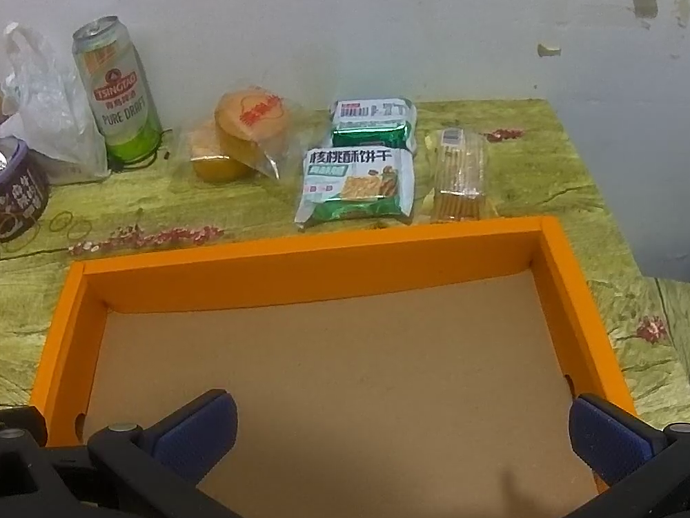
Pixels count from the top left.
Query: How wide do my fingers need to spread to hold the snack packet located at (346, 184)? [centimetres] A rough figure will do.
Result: 10 cm
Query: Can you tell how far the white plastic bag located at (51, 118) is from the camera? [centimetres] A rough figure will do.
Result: 43 cm
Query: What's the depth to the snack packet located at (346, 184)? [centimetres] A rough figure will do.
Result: 46 cm
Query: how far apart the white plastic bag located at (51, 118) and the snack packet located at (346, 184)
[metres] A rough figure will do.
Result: 0.33 m
